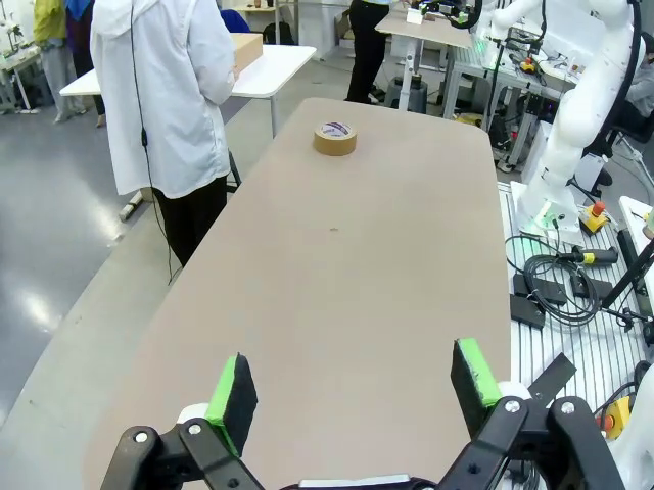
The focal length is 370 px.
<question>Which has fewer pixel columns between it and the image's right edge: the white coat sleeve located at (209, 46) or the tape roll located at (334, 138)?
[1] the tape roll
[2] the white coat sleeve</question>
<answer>[1]</answer>
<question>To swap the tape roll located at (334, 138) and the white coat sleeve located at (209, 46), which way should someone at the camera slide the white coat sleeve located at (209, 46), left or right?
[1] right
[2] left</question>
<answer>[1]</answer>
